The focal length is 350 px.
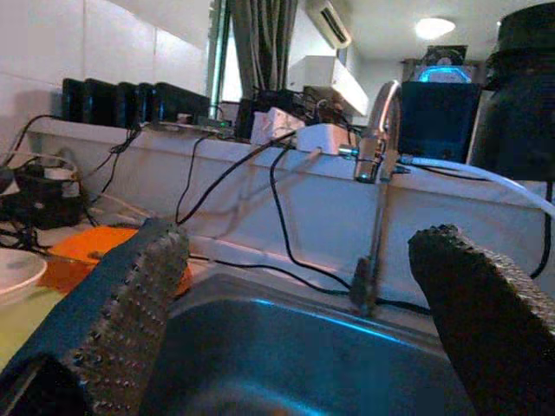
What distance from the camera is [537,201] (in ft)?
0.85

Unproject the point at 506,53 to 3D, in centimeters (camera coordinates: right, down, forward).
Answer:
(40.4, -26.1, 59.9)

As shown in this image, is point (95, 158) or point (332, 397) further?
point (95, 158)

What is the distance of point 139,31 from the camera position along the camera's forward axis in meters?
1.14

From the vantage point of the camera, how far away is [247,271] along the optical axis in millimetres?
638

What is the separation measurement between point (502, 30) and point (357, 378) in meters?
0.64

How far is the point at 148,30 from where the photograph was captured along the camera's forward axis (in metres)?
1.17

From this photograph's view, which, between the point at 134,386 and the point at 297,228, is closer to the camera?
the point at 134,386

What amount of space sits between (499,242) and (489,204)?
55 mm

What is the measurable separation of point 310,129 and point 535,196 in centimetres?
34.3

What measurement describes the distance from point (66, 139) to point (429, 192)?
827 millimetres

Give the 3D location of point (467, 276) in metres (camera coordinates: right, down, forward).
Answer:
(0.044, 0.016, 0.078)

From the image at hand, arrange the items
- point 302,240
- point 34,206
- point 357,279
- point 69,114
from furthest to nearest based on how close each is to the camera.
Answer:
1. point 69,114
2. point 34,206
3. point 302,240
4. point 357,279

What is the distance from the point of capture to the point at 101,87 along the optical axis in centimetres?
85.4

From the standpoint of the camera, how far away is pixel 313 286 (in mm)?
595

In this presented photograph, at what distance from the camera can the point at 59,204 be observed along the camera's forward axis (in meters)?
0.76

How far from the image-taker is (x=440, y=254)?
0.289 ft

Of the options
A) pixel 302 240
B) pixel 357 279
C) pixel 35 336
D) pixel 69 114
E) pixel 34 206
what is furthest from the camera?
pixel 69 114

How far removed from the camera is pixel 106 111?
869 millimetres

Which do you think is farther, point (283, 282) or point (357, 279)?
point (283, 282)

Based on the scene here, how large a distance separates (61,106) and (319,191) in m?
0.78

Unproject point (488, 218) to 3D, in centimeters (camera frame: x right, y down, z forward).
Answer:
(30.0, 2.1, 48.3)

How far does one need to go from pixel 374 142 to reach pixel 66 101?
2.826 feet
